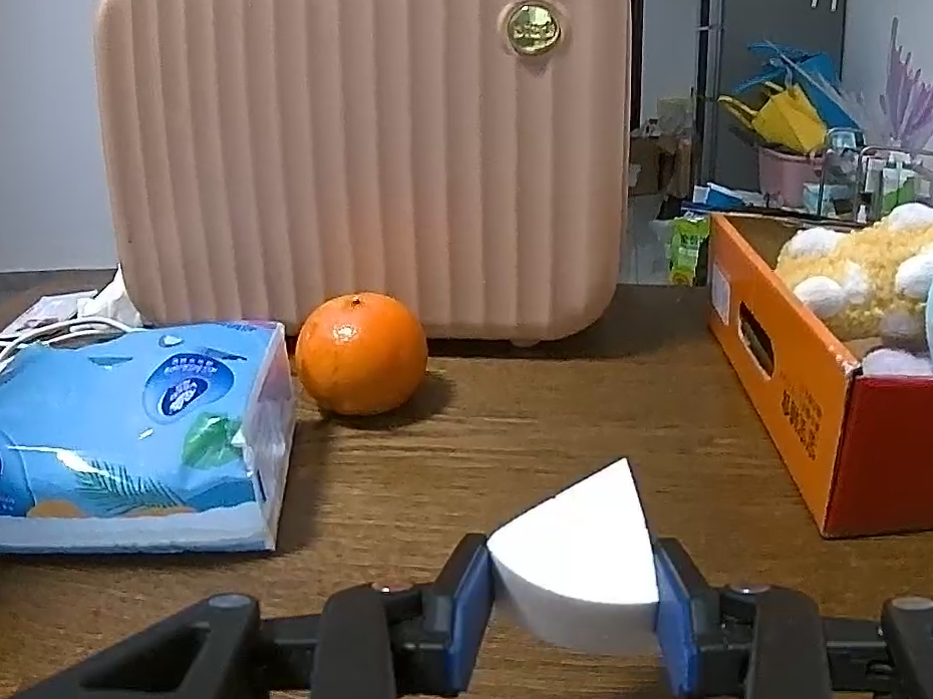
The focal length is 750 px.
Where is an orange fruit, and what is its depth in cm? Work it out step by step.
Pixel: (360, 354)
Endpoints: (360, 293), (360, 416)
Size in pixels = 416 - 293 = 123 px
True size: about 5.8 cm
Distance from the camera = focal length * true size / size in pixels = 750 * 5.8 / 123 = 35.4 cm
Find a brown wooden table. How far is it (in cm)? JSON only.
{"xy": [579, 422], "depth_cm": 34.9}
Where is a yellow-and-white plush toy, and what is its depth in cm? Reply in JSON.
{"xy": [865, 276], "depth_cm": 32.4}
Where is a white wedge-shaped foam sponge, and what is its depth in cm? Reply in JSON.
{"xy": [574, 570], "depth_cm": 14.0}
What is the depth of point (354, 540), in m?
0.27
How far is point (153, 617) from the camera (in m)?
0.22
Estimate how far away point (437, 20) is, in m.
0.33
